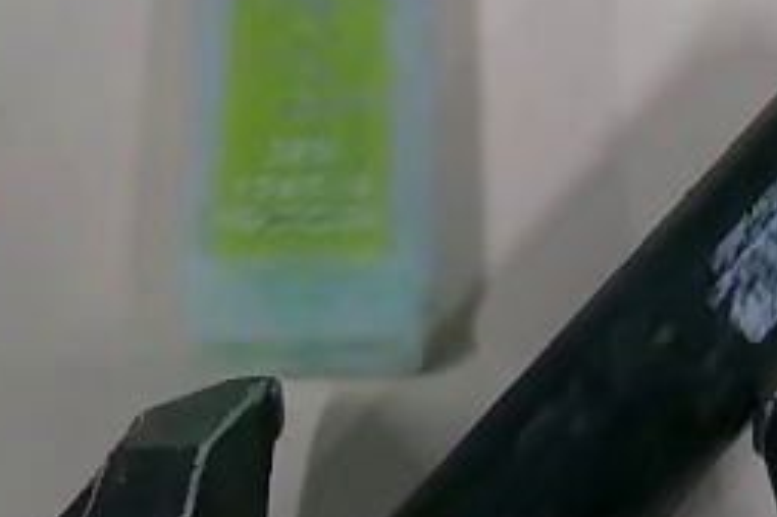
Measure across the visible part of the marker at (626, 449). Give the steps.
Real size ~ 1.8 cm
Endpoints: (532, 363), (679, 497)
Size in pixels = sqrt((679 - 532)**2 + (497 - 363)**2) = 199 px
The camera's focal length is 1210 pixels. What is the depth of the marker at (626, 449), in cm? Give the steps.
Depth = focal length * real size / size in pixels = 1210 * 1.8 / 199 = 10.9 cm
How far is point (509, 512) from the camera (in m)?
0.103
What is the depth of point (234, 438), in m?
0.092
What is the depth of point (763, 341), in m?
0.112
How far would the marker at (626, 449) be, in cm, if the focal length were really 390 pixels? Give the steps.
Depth = focal length * real size / size in pixels = 390 * 1.8 / 199 = 3.5 cm
